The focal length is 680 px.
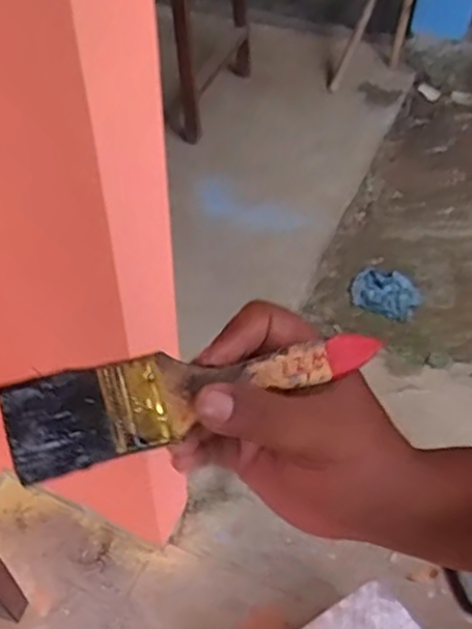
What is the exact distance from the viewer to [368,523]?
332mm

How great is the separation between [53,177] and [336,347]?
1.962 ft

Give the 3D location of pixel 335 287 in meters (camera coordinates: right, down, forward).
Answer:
(0.260, -0.056, 1.932)

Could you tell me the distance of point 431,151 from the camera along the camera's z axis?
237.2cm

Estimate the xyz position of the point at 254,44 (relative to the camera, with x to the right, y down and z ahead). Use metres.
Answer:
(0.047, -0.952, 2.719)

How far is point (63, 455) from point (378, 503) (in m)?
0.151

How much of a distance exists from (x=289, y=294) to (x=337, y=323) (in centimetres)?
14.9

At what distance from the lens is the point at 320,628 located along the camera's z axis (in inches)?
43.10

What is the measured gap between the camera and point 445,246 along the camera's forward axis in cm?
204.5

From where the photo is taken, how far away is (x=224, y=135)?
2338mm

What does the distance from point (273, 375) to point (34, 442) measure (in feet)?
0.367

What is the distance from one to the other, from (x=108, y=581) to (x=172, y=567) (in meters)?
0.136

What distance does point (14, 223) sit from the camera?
89.3cm

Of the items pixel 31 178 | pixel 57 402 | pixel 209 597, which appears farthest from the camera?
pixel 209 597

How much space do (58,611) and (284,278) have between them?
1005 mm

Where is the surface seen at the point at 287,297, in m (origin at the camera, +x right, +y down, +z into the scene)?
(0.127, -0.029, 1.842)

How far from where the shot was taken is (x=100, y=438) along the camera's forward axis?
0.293m

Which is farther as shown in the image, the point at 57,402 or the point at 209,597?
the point at 209,597

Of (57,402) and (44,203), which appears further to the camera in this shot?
(44,203)

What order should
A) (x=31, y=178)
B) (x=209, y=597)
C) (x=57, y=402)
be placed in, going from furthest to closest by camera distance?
(x=209, y=597) → (x=31, y=178) → (x=57, y=402)

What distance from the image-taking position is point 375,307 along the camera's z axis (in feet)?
6.146

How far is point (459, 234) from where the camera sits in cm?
207.0
